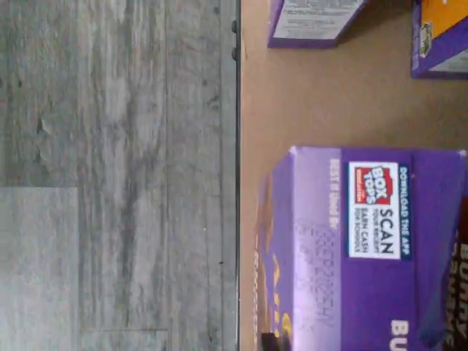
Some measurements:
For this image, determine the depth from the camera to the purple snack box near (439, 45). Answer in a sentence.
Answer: Judging by eye, the purple snack box near (439, 45) is 276 millimetres from the camera.
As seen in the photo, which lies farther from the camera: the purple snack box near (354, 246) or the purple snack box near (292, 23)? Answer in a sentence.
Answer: Seen from the camera, of the purple snack box near (354, 246) and the purple snack box near (292, 23) the further one is the purple snack box near (292, 23).
